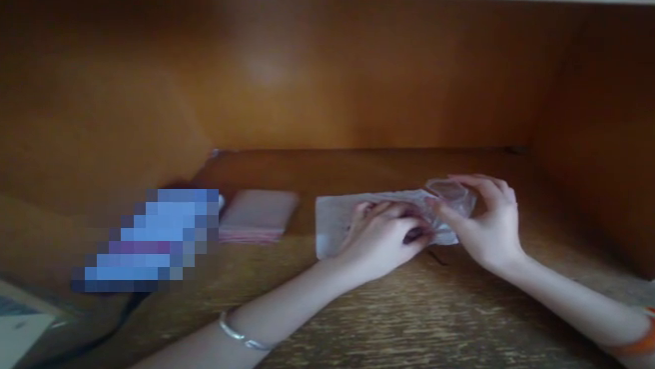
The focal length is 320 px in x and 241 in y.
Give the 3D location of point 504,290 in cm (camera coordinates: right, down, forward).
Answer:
(18.0, 14.5, 29.6)

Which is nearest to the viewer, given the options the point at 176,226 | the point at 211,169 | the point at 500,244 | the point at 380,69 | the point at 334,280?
the point at 500,244

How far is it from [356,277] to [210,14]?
0.43 metres

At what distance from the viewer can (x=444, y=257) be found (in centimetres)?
34.2

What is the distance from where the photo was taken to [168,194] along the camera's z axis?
40.7 cm

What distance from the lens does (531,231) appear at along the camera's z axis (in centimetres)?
36.6

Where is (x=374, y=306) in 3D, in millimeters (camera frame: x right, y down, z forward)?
(46, 156, 305)

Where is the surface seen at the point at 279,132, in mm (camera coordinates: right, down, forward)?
(-73, -115, 555)

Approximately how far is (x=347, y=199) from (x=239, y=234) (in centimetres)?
14.7

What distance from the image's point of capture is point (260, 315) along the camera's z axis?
274mm

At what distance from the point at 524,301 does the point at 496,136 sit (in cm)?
36.0

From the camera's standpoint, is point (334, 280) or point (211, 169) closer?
point (334, 280)

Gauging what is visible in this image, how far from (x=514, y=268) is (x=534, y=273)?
0.02 meters

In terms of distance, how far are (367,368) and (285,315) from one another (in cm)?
8.8

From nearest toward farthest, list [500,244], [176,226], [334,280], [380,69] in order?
1. [500,244]
2. [334,280]
3. [176,226]
4. [380,69]

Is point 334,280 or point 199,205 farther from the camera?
point 199,205

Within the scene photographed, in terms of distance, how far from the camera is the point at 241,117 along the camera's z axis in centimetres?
52.9

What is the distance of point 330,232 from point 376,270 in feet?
0.35

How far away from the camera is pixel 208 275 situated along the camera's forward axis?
36.2 cm

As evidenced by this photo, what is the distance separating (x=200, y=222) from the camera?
436mm

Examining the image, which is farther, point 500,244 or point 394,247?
point 394,247

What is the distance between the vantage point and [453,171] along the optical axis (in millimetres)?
480

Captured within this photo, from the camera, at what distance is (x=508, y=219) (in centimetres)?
27.4
